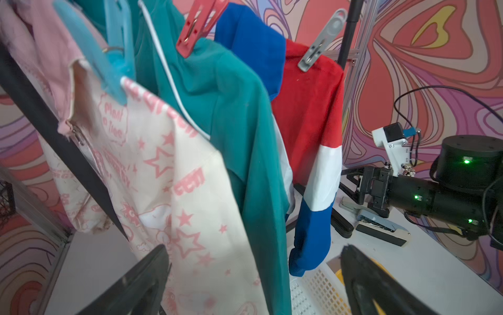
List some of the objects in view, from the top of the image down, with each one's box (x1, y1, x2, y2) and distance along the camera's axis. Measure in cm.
red plastic clothespin: [176, 0, 228, 58], 13.1 cm
blue plastic clothespin: [53, 0, 136, 105], 10.6 cm
gray plastic clothespin: [298, 9, 347, 72], 15.2 cm
red white blue jacket: [271, 40, 344, 276], 18.1 cm
white plastic basket: [290, 263, 351, 315], 42.7 cm

